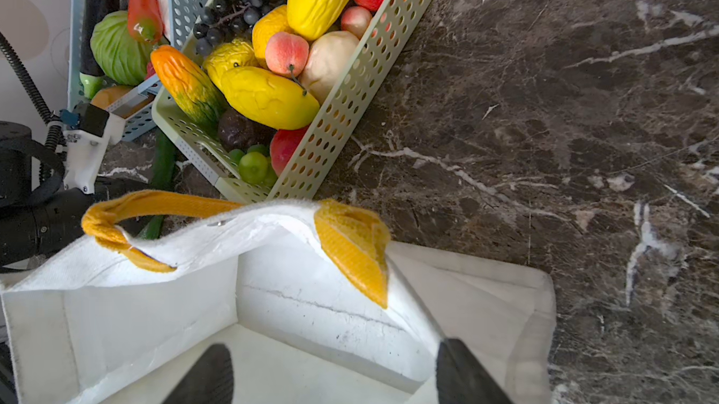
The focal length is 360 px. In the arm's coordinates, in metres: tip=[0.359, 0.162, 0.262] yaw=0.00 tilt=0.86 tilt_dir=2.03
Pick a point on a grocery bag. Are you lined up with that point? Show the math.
Grocery bag: at (133, 326)
Where the gripper would land, going straight down: (464, 293)
Offset right in the picture ≈ -0.222 m
Offset up in the picture ≈ -0.018 m
Picture right, in the arm's axes = (cos(yaw), sin(yaw)) = (cos(0.00), sin(0.00)) = (1.000, 0.000)
Picture up, in the arm's axes = (-sin(yaw), cos(yaw)) = (0.000, 1.000)
Move = offset right × picture right + offset up × picture up = -0.222 × (1.000, 0.000) + (-0.018) × (0.000, 1.000) = (-0.222, -0.018) m
Target = tip + move = (0.359, 0.162) + (-0.222, -0.018) = (0.137, 0.144) m
Distance to move = √((-0.222)² + (-0.018)²) = 0.223 m
Lined up (within 0.02 m)? 0.223 ≥ 0.02, so no
